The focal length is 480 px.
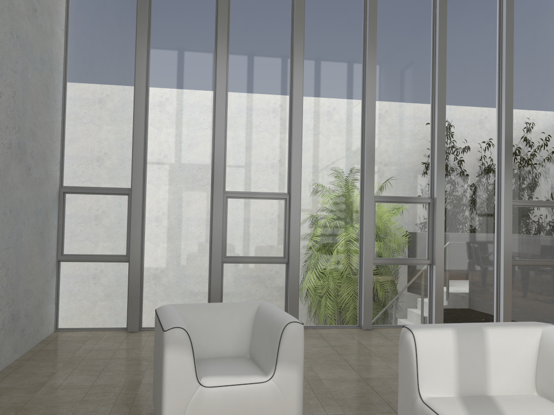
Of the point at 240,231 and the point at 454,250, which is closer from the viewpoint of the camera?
the point at 240,231

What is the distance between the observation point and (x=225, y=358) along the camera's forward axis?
3113mm

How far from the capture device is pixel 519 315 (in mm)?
6193

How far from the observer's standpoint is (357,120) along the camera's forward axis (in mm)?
5946

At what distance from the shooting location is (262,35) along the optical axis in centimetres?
580

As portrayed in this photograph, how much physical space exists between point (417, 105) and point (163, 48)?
3185 mm

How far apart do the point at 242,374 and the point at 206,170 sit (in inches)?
128

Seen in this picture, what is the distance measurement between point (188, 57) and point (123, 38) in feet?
2.53

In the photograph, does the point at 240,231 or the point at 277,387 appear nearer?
the point at 277,387

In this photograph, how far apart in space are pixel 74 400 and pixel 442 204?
15.0ft

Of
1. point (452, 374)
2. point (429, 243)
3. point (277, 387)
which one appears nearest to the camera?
point (452, 374)

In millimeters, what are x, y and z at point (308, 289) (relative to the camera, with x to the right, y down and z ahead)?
(383, 992, 5805)

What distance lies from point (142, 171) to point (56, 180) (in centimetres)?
92

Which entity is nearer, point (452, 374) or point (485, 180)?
point (452, 374)

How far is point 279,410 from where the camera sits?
2755 millimetres

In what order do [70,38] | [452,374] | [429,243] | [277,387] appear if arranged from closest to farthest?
1. [452,374]
2. [277,387]
3. [70,38]
4. [429,243]

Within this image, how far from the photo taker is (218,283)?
5539 millimetres

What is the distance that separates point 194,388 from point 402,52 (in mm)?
4966

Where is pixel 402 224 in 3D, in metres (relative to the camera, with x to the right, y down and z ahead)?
(1.56, 0.21, 5.99)

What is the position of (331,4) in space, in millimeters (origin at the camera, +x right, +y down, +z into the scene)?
(673, -2513, 5935)

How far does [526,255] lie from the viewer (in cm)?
623

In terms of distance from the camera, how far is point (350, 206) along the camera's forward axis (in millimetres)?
5907

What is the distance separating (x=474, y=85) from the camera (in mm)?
6183
